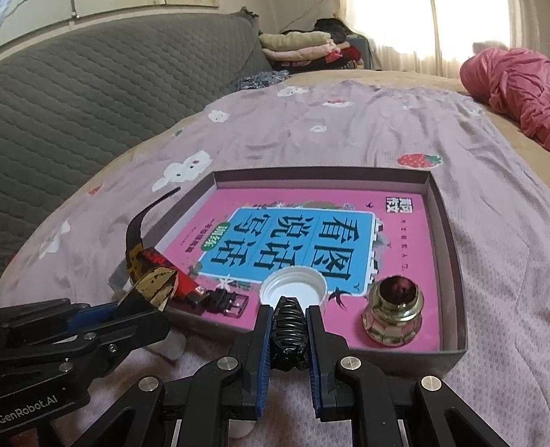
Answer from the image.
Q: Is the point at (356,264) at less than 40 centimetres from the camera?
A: yes
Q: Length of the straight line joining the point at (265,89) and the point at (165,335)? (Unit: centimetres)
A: 104.9 centimetres
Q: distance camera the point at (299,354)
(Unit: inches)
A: 3.7 inches
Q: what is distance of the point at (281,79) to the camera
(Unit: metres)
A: 1.381 metres
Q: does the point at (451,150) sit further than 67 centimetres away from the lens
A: no
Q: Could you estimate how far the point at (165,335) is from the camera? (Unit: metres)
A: 0.130 metres
